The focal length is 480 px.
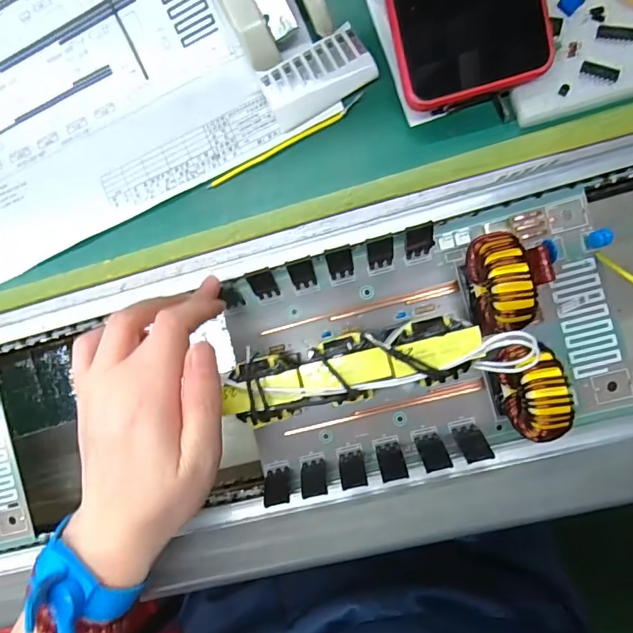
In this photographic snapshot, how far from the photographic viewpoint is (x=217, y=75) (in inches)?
11.63

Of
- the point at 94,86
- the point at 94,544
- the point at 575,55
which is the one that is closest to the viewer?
the point at 94,544

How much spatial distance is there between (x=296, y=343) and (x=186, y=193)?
114 mm

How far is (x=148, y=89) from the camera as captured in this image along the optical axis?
0.299 meters

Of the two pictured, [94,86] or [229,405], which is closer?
[229,405]

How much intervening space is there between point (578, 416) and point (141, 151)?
0.308 m

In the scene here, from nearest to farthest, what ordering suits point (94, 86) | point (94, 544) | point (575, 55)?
point (94, 544)
point (575, 55)
point (94, 86)

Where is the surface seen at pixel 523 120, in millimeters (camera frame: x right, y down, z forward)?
(113, -107, 274)

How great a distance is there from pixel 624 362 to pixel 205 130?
282mm

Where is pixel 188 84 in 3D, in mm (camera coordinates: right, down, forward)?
(-80, -143, 297)

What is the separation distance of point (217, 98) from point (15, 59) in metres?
0.129

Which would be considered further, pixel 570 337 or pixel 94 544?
pixel 570 337

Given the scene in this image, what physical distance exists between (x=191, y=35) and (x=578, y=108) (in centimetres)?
22.7

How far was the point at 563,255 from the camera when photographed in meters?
0.286

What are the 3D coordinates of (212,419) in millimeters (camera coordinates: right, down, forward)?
(-48, 47, 212)

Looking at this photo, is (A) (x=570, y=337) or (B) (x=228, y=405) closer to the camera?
(B) (x=228, y=405)

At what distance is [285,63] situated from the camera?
27.7cm

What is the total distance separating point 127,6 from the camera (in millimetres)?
285

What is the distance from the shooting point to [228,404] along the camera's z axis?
248 mm

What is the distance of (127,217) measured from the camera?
29.3 centimetres

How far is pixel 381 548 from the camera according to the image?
271mm

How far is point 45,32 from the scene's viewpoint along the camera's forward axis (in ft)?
0.949

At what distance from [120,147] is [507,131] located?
9.11 inches
